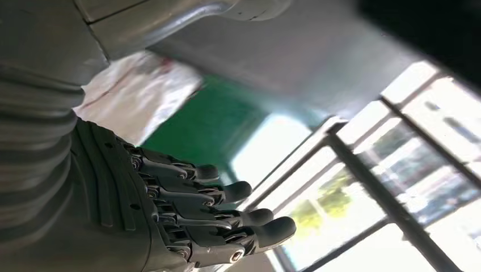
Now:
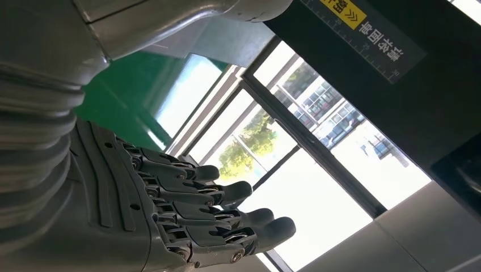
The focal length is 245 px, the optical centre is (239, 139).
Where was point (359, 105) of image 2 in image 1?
out of view
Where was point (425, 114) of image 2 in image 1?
out of view
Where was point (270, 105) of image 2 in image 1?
[353, 166]
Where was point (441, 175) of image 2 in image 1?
out of view
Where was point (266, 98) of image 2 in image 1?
[350, 158]
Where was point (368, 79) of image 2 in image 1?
out of view
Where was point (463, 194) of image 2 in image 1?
out of view
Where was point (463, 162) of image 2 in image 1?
out of view
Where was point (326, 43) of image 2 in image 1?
out of view
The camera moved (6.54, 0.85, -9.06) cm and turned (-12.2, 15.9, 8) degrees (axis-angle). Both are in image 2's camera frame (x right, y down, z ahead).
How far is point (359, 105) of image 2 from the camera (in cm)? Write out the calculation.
Match in image 1: out of view, so can't triangulate
Depth by eye ≈ 32.4 cm
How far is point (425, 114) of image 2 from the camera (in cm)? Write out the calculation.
Match in image 1: out of view, so can't triangulate
Depth by eye ≈ 29.7 cm
